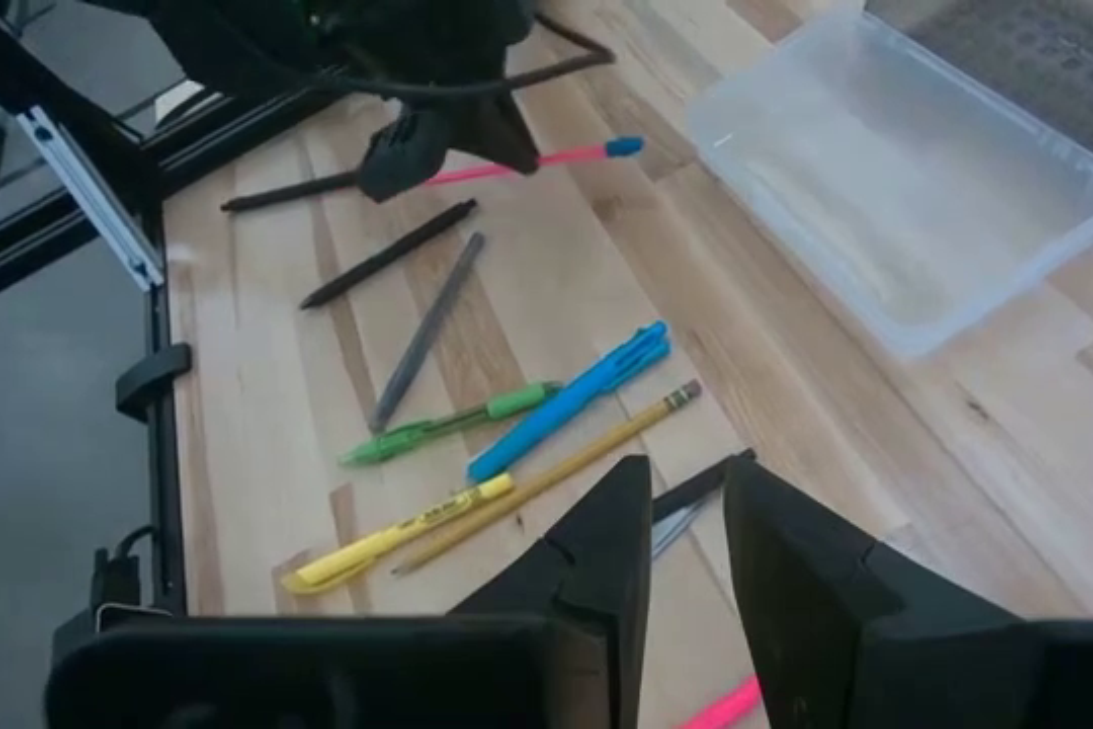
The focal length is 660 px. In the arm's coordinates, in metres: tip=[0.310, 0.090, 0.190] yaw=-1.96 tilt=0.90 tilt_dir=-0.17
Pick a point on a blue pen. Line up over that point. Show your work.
Blue pen: at (644, 351)
Spot straight below the gripper: (772, 639)
Error right in the image ≈ -0.053 m
Error up in the image ≈ 0.149 m
Image right, in the arm's axes = (cos(yaw), sin(yaw)) = (cos(-1.96), sin(-1.96)) = (-0.379, -0.925)
Image up, in the arm's axes = (-sin(yaw), cos(yaw)) = (0.925, -0.379)
Move = error right × image right + error up × image up = -0.053 × (-0.379, -0.925) + 0.149 × (0.925, -0.379) = (0.158, -0.007) m
Target = tip + move = (0.310, 0.090) + (0.158, -0.007) = (0.468, 0.083) m
Distance to move = √(0.158² + (-0.007)²) = 0.158 m
Lined up already (within 0.02 m)? 0.158 ≥ 0.02, so no
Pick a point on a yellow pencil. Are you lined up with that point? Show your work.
Yellow pencil: at (464, 527)
Spot straight below the gripper: (772, 639)
Error right in the image ≈ -0.154 m
Error up in the image ≈ 0.059 m
Image right, in the arm's axes = (cos(yaw), sin(yaw)) = (cos(-1.96), sin(-1.96)) = (-0.379, -0.925)
Image up, in the arm's axes = (-sin(yaw), cos(yaw)) = (0.925, -0.379)
Move = error right × image right + error up × image up = -0.154 × (-0.379, -0.925) + 0.059 × (0.925, -0.379) = (0.113, 0.120) m
Target = tip + move = (0.310, 0.090) + (0.113, 0.120) = (0.423, 0.210) m
Distance to move = √(0.113² + 0.120²) = 0.165 m
Lined up (within 0.02 m)? 0.165 ≥ 0.02, so no
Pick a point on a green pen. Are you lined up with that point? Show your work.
Green pen: at (409, 436)
Spot straight below the gripper: (772, 639)
Error right in the image ≈ -0.195 m
Error up in the image ≈ 0.115 m
Image right, in the arm's axes = (cos(yaw), sin(yaw)) = (cos(-1.96), sin(-1.96)) = (-0.379, -0.925)
Image up, in the arm's axes = (-sin(yaw), cos(yaw)) = (0.925, -0.379)
Move = error right × image right + error up × image up = -0.195 × (-0.379, -0.925) + 0.115 × (0.925, -0.379) = (0.180, 0.137) m
Target = tip + move = (0.310, 0.090) + (0.180, 0.137) = (0.490, 0.227) m
Distance to move = √(0.180² + 0.137²) = 0.226 m
Lined up (within 0.02 m)? 0.226 ≥ 0.02, so no
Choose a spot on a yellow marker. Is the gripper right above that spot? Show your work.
Yellow marker: at (324, 574)
Spot straight below the gripper: (772, 639)
Error right in the image ≈ -0.232 m
Error up in the image ≈ 0.038 m
Image right, in the arm's axes = (cos(yaw), sin(yaw)) = (cos(-1.96), sin(-1.96)) = (-0.379, -0.925)
Image up, in the arm's axes = (-sin(yaw), cos(yaw)) = (0.925, -0.379)
Move = error right × image right + error up × image up = -0.232 × (-0.379, -0.925) + 0.038 × (0.925, -0.379) = (0.123, 0.200) m
Target = tip + move = (0.310, 0.090) + (0.123, 0.200) = (0.433, 0.290) m
Distance to move = √(0.123² + 0.200²) = 0.235 m
Lined up (within 0.02 m)? 0.235 ≥ 0.02, so no
